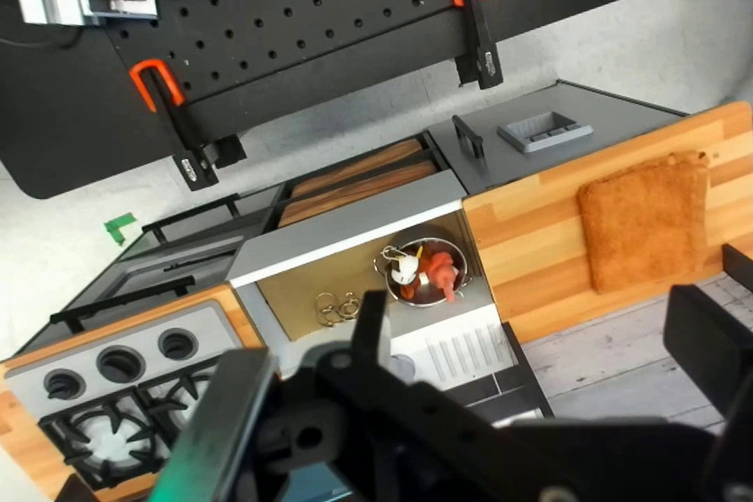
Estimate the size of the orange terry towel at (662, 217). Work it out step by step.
True size: about 15.9 cm
Opposite edges: (586, 237), (704, 207)
Size in pixels = sqrt((704 - 586)^2 + (237 - 207)^2) = 122 px
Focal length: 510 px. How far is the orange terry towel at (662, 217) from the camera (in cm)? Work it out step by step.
Depth = focal length * true size / size in pixels = 510 * 15.9 / 122 = 66.5 cm
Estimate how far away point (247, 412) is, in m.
0.095
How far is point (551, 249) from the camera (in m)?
0.704
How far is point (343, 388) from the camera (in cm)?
10.6
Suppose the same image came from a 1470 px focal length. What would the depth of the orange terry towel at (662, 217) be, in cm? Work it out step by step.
Depth = focal length * true size / size in pixels = 1470 * 15.9 / 122 = 191.6 cm
